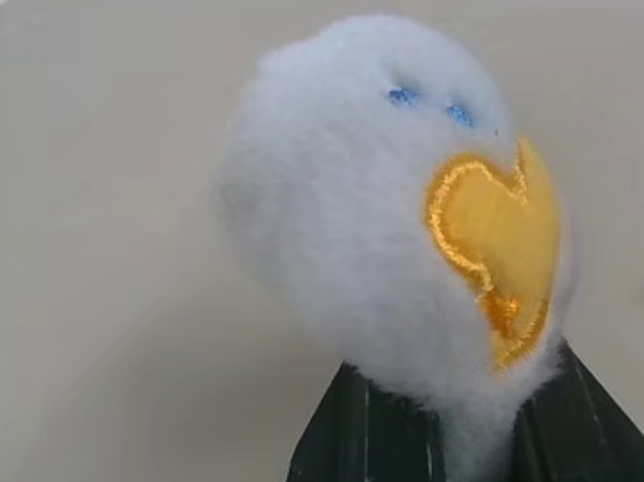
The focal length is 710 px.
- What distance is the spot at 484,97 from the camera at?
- Around 0.077 meters
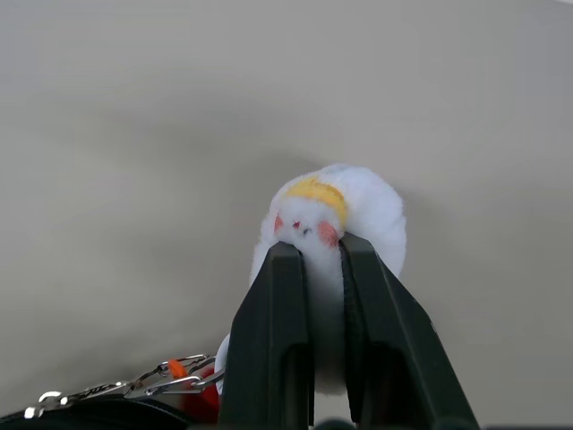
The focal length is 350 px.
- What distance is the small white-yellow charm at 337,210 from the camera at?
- Around 0.085 meters
